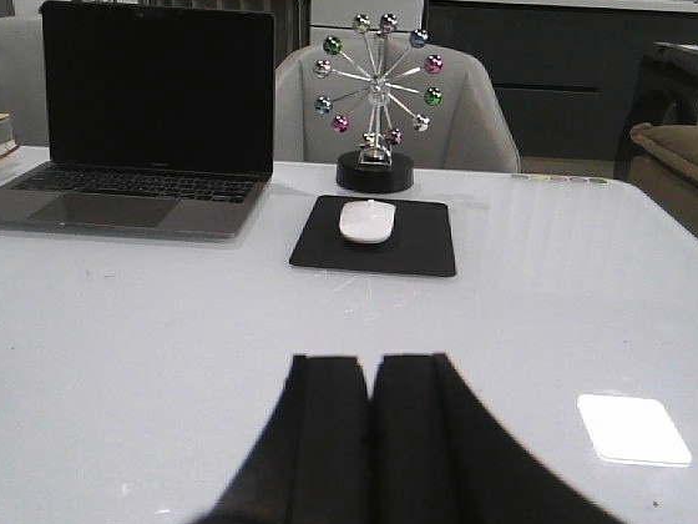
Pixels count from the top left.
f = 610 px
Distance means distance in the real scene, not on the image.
[request] Measure the straight-line distance from the point at x=446, y=432 to the point at x=562, y=458.
[reply] 31.5 centimetres.
[request] What's the camera's distance to the point at x=446, y=432?
[reply] 9.5 centimetres.
[request] Estimate how far from the lens the point at x=261, y=146 is.
[reply] 79.9 centimetres.
